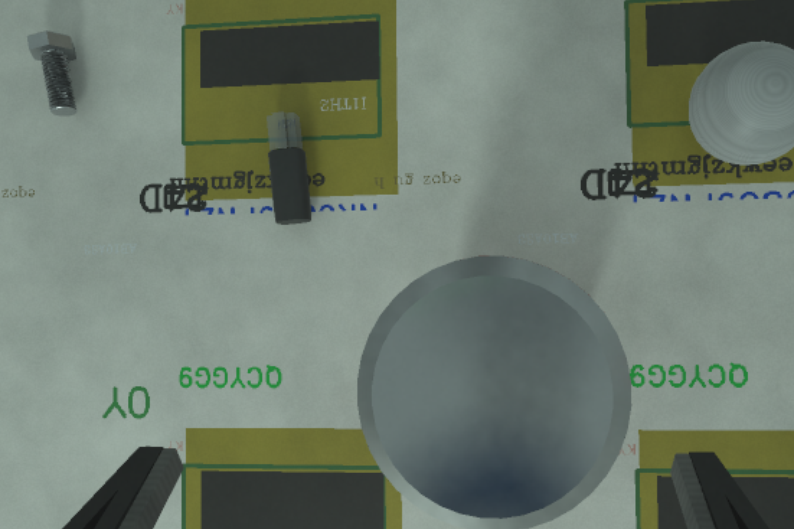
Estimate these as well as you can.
- Is the bolt @ (55, 68) beyond where the jaws end up after a 5 in advance along their pointing direction? Reply YES or NO.
- YES.
- In the direction the gripper is pointing, how far off is the ball @ (754, 103)? A rough figure will do.
- Looking down the gripper's axis, the fingertips are behind the ball @ (754, 103) by 5 in.
- Which side of the fingers is the ball @ (754, 103) on, and how far over? A rough figure will do.
- Lining my fingers up with the ball @ (754, 103) takes a sideways move of 4 in right.
- So how far away from us is the plug @ (288, 169) in this picture? A rough figure will do.
- The plug @ (288, 169) sits 10 in from the camera.
- How far to the side of the end effector does the bolt @ (55, 68) lie? A rough figure will do.
- Relative to the jaws, the side-to-side position of the bolt @ (55, 68) is 7 in left.
